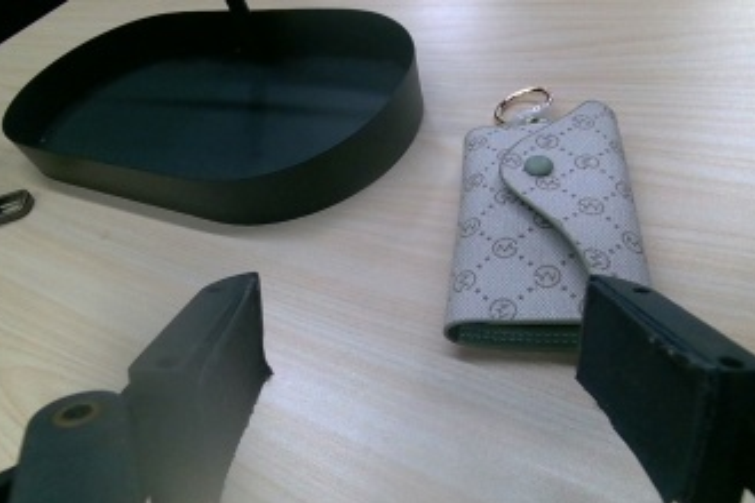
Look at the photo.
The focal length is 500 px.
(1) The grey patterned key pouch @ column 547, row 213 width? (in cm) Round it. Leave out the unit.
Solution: 6
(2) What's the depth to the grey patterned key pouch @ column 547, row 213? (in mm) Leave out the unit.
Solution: 169
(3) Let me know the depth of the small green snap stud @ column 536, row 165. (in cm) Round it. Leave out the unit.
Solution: 18
